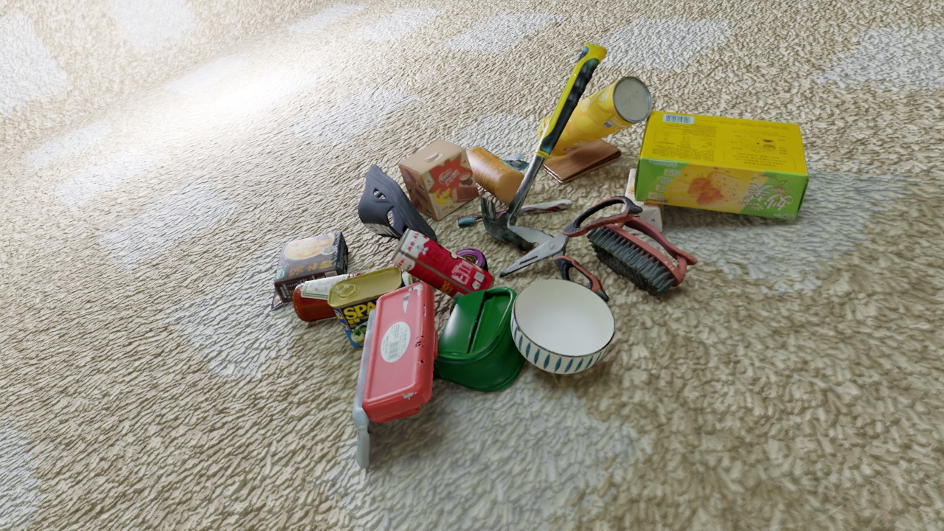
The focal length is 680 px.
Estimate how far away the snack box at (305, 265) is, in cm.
107.8
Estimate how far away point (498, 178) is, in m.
1.117
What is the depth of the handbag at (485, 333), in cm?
82.3
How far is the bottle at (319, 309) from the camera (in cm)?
96.7
